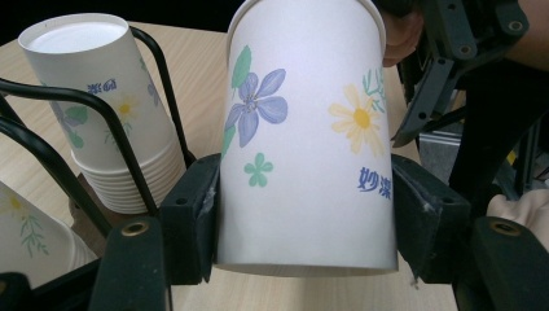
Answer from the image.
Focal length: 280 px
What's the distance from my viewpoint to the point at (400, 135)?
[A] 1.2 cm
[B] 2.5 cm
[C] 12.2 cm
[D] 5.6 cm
C
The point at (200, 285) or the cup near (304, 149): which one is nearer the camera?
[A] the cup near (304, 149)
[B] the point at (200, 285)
A
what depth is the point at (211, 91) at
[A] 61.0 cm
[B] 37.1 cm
B
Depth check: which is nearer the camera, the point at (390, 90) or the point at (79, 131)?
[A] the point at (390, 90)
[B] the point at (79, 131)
B
